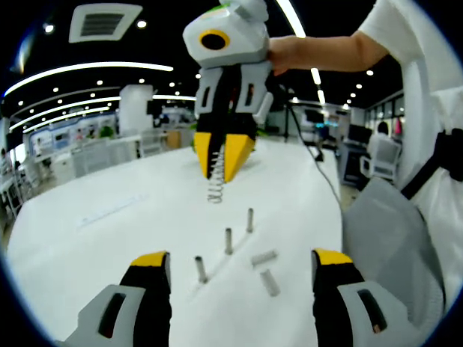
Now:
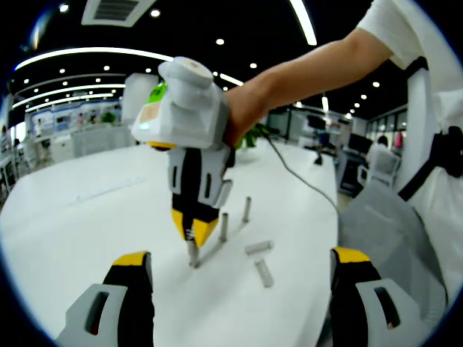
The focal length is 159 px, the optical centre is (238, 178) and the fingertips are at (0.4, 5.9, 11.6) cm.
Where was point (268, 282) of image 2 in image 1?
[273, 291]
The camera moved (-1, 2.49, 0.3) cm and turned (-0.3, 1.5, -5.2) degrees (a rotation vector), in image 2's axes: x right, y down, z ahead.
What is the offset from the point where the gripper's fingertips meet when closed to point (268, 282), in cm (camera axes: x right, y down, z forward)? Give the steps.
In image 1: (273, 291)
Lens distortion: too large to triangulate
Estimated depth ~ 19.5 cm
Right of the camera ~ 4.4 cm
Down from the camera ~ 15.3 cm
Offset = (right, down, depth) - fingertips = (4.4, 15.3, 19.5) - (0.4, 5.9, 11.6) = (4.0, 9.4, 7.9) cm
Would the fingertips close on that exact spot? no
